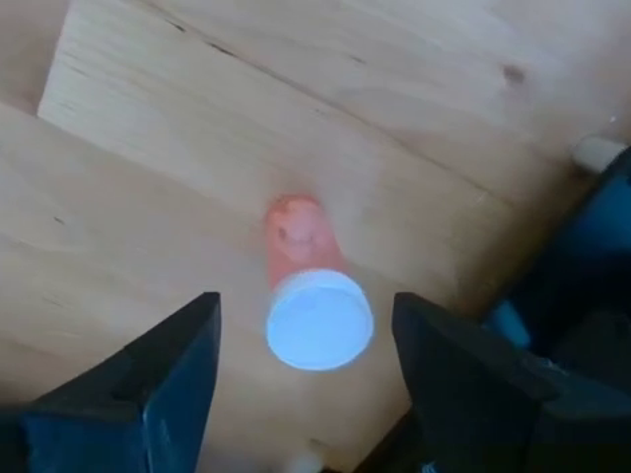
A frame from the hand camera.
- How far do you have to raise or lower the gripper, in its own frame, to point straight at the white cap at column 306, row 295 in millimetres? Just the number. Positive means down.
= -9
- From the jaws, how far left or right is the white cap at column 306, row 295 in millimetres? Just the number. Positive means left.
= 4
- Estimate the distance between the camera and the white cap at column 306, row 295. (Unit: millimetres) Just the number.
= 95
